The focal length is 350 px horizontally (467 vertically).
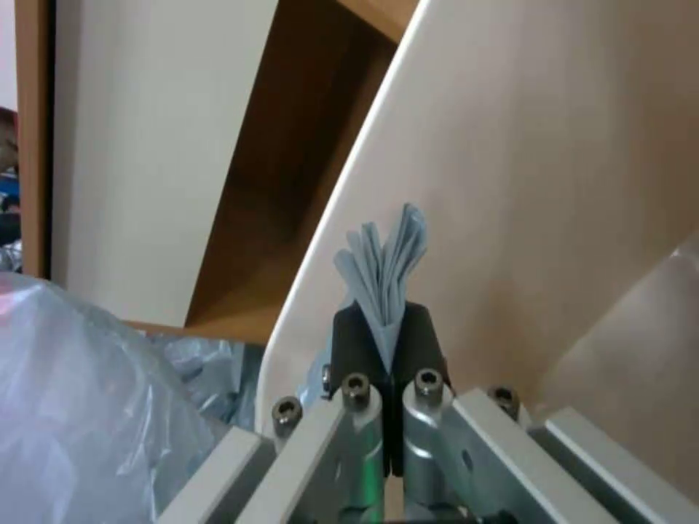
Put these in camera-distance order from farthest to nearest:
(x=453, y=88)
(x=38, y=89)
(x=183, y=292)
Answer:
(x=183, y=292), (x=38, y=89), (x=453, y=88)

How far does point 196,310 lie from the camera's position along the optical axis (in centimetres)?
52.0

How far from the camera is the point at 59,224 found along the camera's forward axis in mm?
357

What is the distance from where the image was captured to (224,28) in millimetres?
315

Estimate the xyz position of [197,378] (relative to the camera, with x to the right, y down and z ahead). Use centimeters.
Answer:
(-27.9, 15.8, 64.7)

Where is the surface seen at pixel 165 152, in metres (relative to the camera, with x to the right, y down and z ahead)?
(-0.186, -0.084, 0.356)

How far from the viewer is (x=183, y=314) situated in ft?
1.60

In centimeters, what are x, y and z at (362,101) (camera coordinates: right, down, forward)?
(2.0, -19.8, 57.9)

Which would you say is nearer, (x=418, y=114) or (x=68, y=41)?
(x=418, y=114)

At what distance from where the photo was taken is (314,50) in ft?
2.16

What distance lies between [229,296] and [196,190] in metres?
0.20

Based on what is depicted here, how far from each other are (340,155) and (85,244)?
0.37m

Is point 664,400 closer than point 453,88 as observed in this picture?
No

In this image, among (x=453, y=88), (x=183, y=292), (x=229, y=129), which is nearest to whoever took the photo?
(x=453, y=88)

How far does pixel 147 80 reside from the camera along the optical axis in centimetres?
31.5

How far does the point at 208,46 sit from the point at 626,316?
0.42m

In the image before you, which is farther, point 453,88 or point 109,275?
point 109,275

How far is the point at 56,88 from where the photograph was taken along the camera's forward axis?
29.2cm

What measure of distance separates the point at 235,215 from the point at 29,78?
422mm

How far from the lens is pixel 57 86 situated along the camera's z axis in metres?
0.29

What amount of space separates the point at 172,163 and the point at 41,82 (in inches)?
4.32

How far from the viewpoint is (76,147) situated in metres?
0.32

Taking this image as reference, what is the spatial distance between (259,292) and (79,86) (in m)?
0.35
